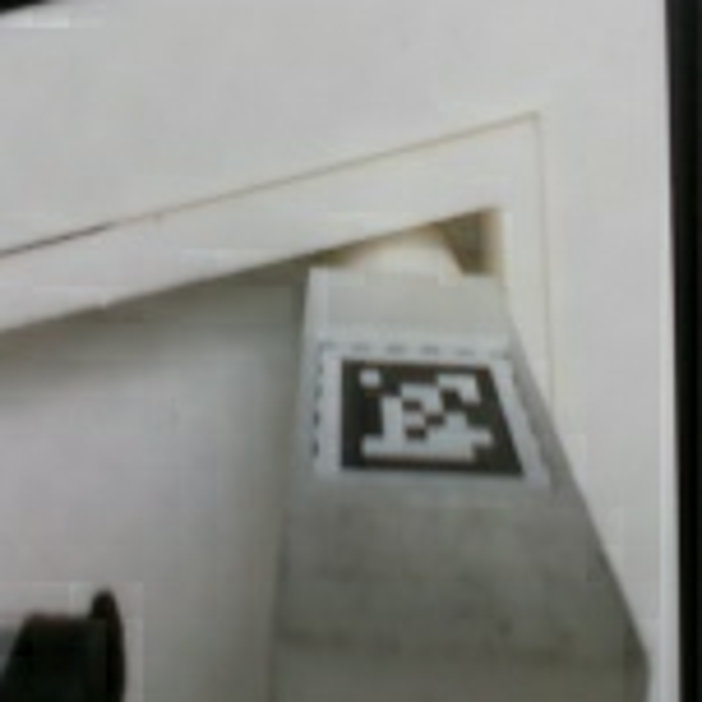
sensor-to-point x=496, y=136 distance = 11.4 cm.
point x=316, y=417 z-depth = 9.0 cm.
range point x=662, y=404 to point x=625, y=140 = 2.7 cm.
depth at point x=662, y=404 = 12.2 cm.
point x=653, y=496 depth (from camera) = 12.5 cm.
